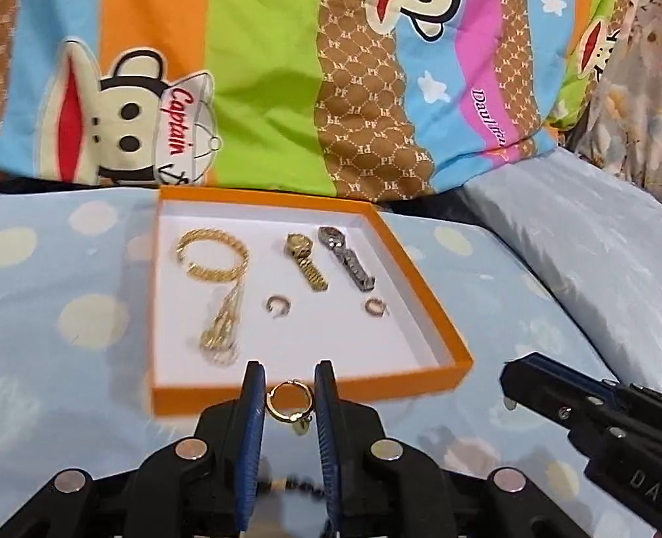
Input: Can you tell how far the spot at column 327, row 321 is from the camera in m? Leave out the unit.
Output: 0.300
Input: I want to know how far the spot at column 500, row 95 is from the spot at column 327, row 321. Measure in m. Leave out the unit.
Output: 0.615
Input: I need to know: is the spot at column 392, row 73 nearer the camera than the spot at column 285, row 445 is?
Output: No.
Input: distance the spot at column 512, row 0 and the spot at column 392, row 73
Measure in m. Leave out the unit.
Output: 0.406
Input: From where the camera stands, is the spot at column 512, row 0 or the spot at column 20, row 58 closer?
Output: spot at column 20, row 58
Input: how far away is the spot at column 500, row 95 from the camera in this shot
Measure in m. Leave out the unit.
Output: 0.668
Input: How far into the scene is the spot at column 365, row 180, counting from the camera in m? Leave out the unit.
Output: 0.524
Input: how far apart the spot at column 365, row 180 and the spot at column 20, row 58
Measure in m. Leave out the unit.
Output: 0.463
